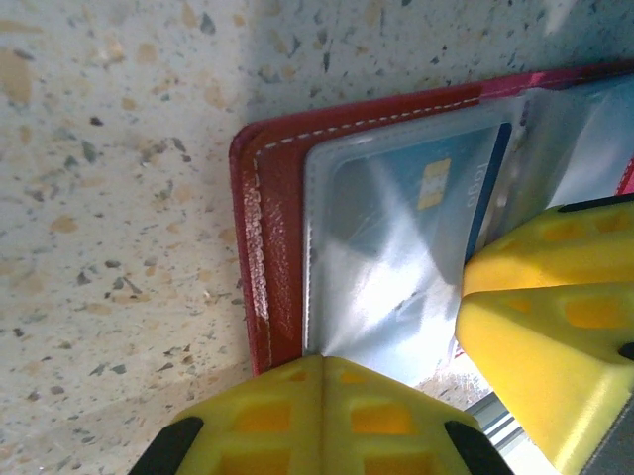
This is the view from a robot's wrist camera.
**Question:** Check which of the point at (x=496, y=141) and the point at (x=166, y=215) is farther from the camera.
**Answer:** the point at (x=496, y=141)

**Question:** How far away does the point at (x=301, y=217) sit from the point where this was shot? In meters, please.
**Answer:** 0.072 m

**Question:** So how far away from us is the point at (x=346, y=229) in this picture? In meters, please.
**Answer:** 0.077 m

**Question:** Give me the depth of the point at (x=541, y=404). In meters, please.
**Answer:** 0.083 m

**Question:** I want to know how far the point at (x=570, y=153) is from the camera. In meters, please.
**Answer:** 0.106 m

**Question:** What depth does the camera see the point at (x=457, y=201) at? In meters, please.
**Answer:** 0.093 m

